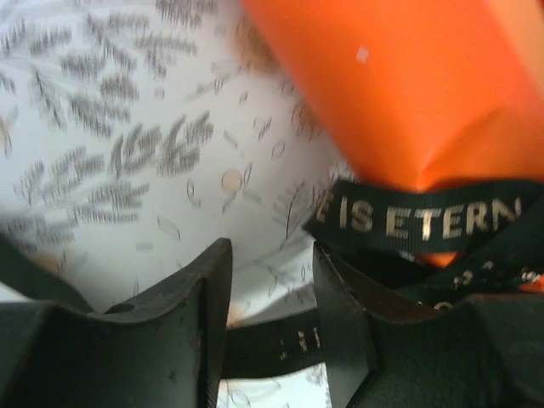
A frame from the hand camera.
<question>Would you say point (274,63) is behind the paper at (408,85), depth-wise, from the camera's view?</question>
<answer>Yes</answer>
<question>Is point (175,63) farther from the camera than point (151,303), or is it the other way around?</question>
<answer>Point (175,63)</answer>
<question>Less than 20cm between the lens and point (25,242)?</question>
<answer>Yes</answer>
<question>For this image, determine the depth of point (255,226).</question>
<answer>15.5cm</answer>
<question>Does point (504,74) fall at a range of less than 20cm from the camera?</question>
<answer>Yes</answer>
